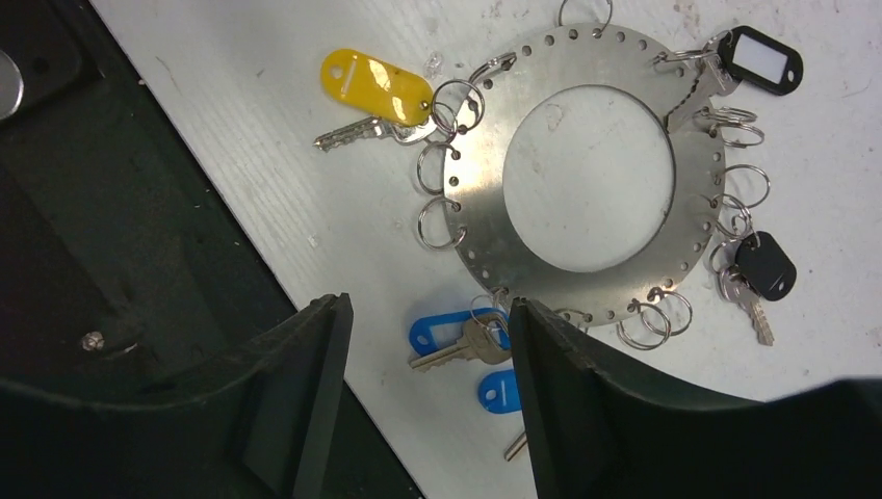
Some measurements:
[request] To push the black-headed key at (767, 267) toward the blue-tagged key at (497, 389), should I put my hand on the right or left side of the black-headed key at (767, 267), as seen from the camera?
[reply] right
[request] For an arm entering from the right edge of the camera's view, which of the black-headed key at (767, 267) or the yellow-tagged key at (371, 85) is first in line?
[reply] the black-headed key
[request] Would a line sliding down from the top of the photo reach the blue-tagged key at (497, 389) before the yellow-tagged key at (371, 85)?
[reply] no
